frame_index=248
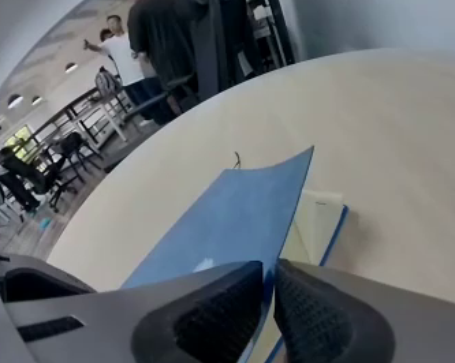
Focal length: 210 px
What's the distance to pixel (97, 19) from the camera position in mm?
3528 mm
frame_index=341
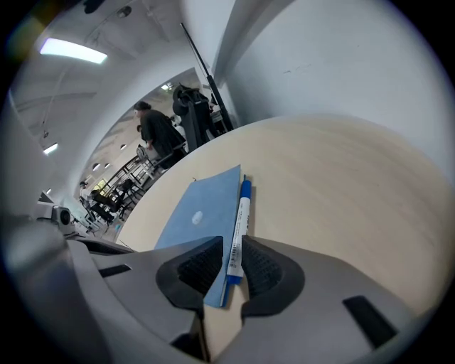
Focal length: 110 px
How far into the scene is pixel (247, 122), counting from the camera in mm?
1691 mm
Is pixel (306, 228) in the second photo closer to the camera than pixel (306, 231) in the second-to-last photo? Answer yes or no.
yes
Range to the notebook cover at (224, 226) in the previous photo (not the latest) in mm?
191 mm
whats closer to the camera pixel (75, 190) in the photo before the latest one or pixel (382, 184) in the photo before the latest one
pixel (382, 184) in the photo before the latest one
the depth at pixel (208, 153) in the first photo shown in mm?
324 mm
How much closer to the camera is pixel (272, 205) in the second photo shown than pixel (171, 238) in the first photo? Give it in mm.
77 mm
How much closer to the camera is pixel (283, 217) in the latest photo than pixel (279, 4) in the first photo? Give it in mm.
491 mm
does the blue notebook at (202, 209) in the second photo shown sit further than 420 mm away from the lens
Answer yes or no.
no
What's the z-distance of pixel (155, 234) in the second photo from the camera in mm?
192 mm
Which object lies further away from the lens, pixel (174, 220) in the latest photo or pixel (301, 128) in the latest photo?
pixel (301, 128) in the latest photo
